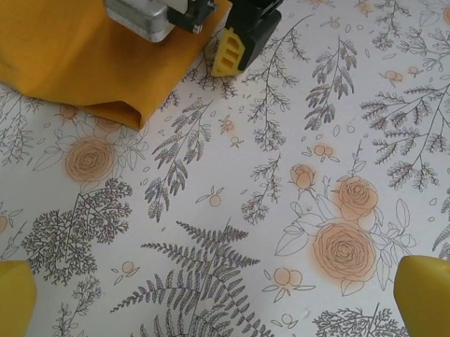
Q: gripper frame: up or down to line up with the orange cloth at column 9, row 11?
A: up
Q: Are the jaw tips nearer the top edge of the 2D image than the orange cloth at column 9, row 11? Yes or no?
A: no
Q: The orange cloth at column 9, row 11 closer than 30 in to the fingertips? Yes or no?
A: yes
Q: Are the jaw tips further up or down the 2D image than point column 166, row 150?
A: down
